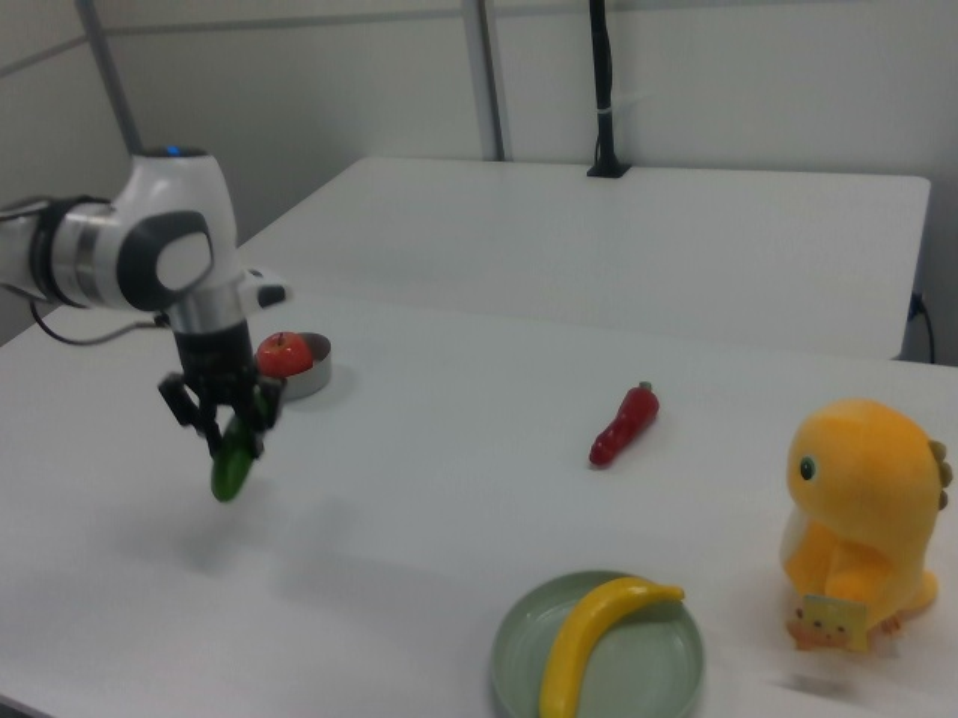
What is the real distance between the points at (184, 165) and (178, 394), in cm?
27.6
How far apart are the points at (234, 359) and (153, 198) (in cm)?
20.2
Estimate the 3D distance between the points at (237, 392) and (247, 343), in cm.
5.7
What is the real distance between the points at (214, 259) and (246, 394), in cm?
16.6
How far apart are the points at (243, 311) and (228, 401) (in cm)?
11.4
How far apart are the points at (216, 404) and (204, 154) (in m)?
0.281
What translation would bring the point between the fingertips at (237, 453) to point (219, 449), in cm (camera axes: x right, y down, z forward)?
-2.1, -0.5, 0.0
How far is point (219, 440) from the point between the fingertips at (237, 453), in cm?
2.6
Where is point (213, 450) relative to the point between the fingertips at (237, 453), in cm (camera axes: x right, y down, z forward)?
-2.4, -0.5, -1.2
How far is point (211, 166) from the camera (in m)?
0.867
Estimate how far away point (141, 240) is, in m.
0.787
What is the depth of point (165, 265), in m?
0.803
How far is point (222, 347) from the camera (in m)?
0.938
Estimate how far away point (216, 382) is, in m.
0.983
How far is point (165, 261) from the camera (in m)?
0.802
